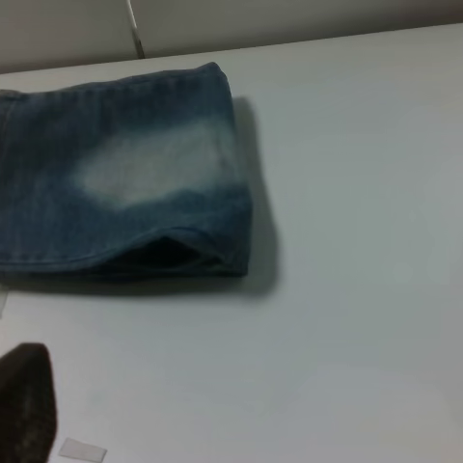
Input: How far away is the gathered denim from the hand's fingertips, in mm? Just the number.
Output: 411
